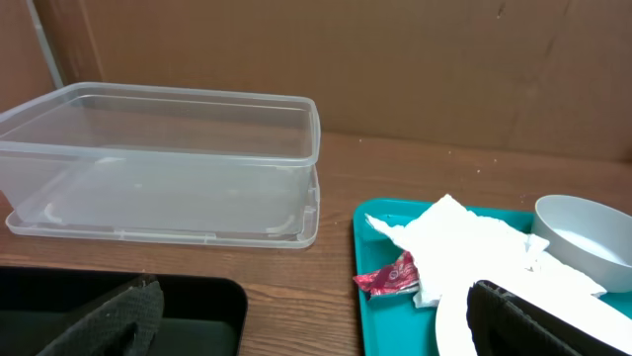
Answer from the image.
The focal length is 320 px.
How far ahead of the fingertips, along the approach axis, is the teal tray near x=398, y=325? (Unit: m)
0.117 metres forward.
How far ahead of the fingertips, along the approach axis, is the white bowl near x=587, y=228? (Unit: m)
0.245 metres forward.
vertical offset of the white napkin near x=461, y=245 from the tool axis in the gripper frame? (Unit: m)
Shift 0.137 metres down.
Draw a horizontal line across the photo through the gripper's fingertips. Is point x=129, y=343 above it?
No.
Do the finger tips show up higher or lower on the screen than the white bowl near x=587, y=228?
The finger tips are lower in the photo.
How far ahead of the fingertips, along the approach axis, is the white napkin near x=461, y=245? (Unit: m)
0.198 metres forward.
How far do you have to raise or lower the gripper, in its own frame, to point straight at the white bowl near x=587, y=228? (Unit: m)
The gripper should go 0.148 metres down.
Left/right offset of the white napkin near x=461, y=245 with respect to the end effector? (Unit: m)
0.150 metres right, more or less.
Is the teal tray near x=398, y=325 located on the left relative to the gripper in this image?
no
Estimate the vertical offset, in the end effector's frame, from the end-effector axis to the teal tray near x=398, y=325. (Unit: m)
Move the gripper 0.157 metres down.
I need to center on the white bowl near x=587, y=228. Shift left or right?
My answer: right.
